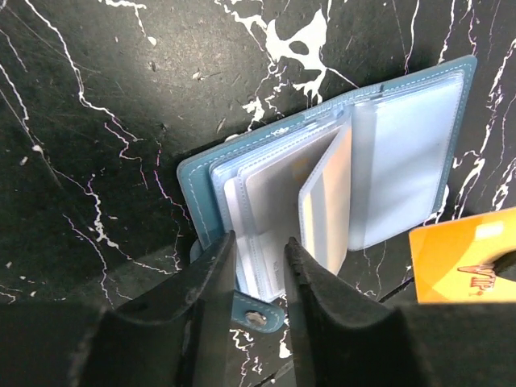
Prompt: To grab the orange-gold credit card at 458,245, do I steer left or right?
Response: Right, as far as I can tell.

